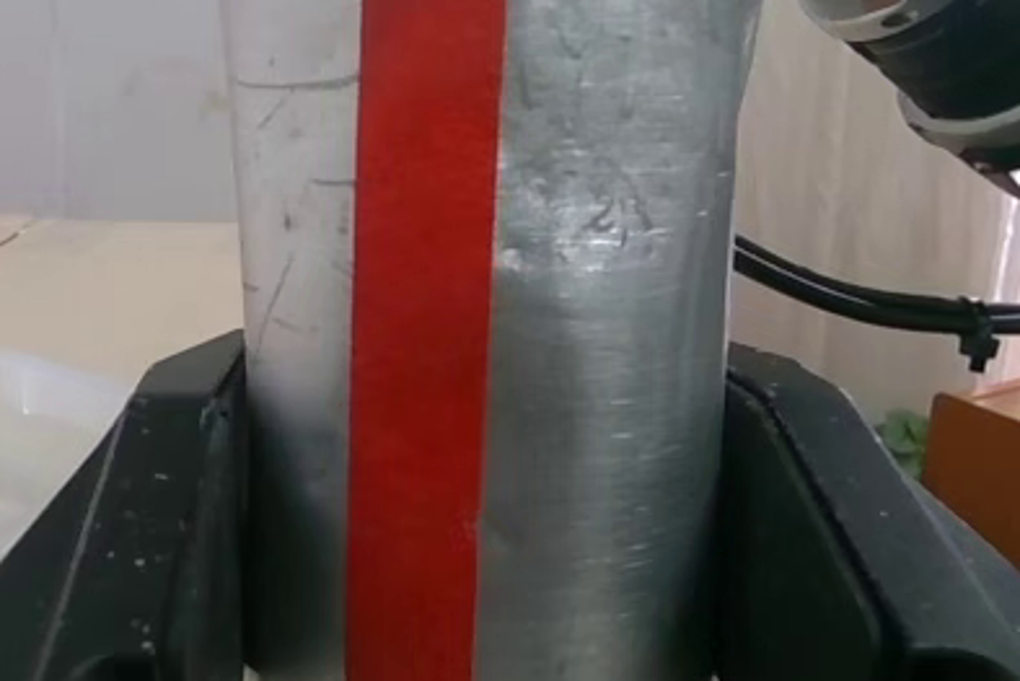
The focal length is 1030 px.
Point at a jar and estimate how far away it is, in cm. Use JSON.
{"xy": [477, 330], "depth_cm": 6.9}
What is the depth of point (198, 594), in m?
0.07
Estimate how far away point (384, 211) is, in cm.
6.9
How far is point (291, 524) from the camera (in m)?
0.08
